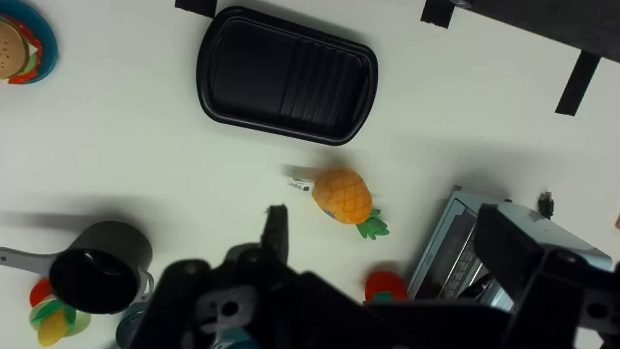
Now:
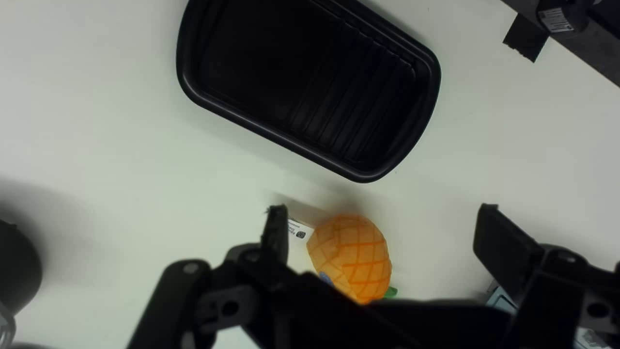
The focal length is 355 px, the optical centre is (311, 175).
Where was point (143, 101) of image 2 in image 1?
[182, 127]
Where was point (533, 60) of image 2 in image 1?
[446, 27]
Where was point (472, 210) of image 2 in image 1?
[426, 143]
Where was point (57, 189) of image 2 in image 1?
[144, 194]
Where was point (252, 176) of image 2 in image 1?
[265, 157]
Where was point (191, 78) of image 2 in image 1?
[210, 106]
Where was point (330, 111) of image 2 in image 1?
[306, 102]
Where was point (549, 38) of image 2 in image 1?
[455, 7]
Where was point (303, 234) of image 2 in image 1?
[308, 188]
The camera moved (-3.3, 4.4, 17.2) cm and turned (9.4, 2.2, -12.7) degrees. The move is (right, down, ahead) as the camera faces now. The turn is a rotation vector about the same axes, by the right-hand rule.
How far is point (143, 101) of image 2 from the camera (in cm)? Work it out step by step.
Same point in image 1: (182, 127)
Lens distortion: small
Without the rotation = (182, 127) rotated by (-9.4, -2.2, 12.7) degrees = (176, 156)
Shift in y = 156 - 101 = 55 px
Pixels from centre = 156 - 175 = -19 px
Depth = (focal length * move down - pixels from centre * move ahead) / shift = (355 * 4.4 - (-19) * 17.2) / 55 = (1562 - (-326.8)) / 55 = 1888.8 / 55 = 34.3 cm
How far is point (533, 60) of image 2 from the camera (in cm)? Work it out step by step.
Same point in image 1: (446, 27)
Lens distortion: small
Without the rotation = (446, 27) rotated by (-9.4, -2.2, 12.7) degrees = (446, 122)
Shift in x = 446 - 533 = -87 px
Pixels from centre = 446 - 311 = 135 px
Depth = (focal length * move right - pixels from centre * move ahead) / shift = (355 * (-3.3) - 135 * 17.2) / (-87) = (-1171.5 - 2322) / (-87) = -3493.5 / (-87) = 40.2 cm
